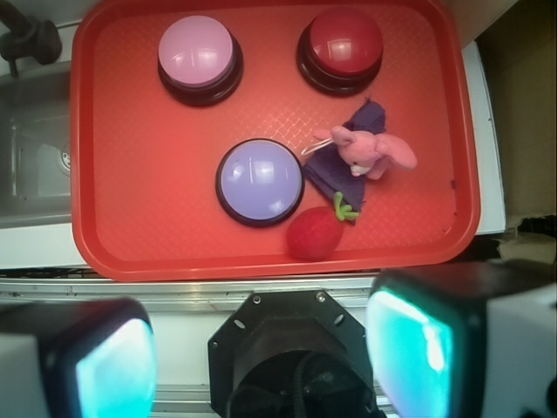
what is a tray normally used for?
carrying or holding things
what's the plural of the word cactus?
cacti or cactuses
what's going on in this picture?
a red tray next to a sink holds some round push buttons, a pink plush animal on a purple cloth and a soft red toy with a green top, with a gripper at the bottom edge.
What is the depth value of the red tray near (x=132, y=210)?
I'd estimate 28.3 cm.
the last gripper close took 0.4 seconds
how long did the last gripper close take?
it took 0.4 seconds.
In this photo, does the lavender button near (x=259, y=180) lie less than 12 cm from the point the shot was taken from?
no
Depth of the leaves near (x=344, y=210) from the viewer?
Close to 25.6 cm.
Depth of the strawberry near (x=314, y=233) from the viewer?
Looks like 24.8 cm.
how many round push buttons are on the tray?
three
